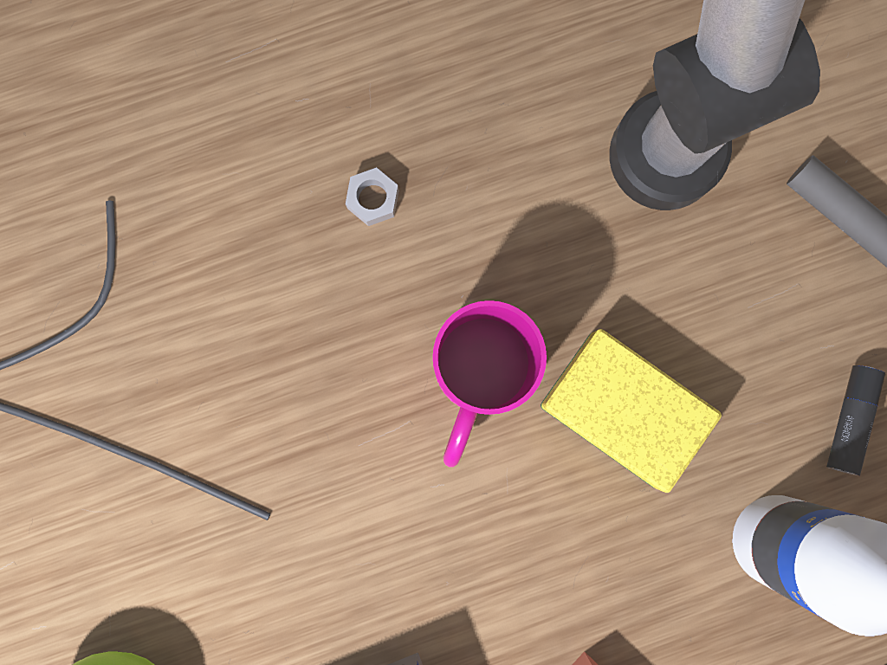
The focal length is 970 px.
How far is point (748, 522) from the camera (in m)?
0.62
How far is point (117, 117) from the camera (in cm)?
66.8
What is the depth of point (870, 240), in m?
0.64
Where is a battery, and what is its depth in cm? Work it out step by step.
Pixel: (856, 419)
Opposite edges: (843, 471), (869, 366)
Size in the image = sqrt((869 - 843)^2 + (471 - 366)^2) = 108 px
Actual size ≈ 7.1 cm
Depth = focal length * actual size / size in the image = 970 * 7.1 / 108 = 63.8 cm
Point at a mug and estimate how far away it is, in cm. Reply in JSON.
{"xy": [486, 364], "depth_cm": 65.2}
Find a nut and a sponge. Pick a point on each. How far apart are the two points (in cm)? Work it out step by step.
Nut: at (365, 182), depth ≈ 65.1 cm
Sponge: at (631, 410), depth ≈ 61.7 cm
Gap in the image plane ≈ 22.8 cm
Depth gap = 65.1 - 61.7 = 3.4 cm
Total distance = sqrt(gap in the image plane^2 + depth gap^2) = sqrt(22.8^2 + 3.4^2) = 23.1 cm
